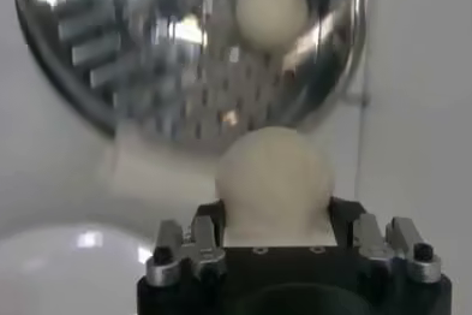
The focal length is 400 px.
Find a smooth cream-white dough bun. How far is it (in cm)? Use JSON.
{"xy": [273, 10], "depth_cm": 37.9}
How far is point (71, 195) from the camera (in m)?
0.443
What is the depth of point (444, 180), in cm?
48.2
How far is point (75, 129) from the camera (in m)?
0.452
